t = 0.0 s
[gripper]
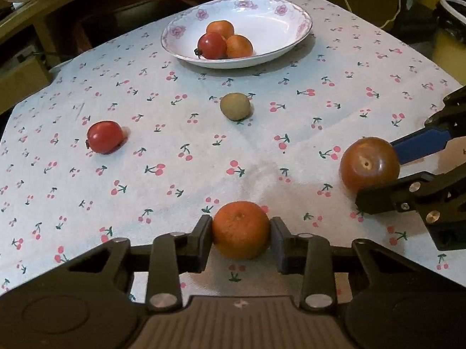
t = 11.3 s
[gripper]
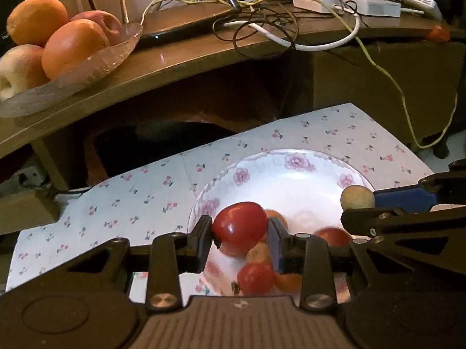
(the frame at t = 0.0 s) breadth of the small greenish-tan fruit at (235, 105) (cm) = 2.6
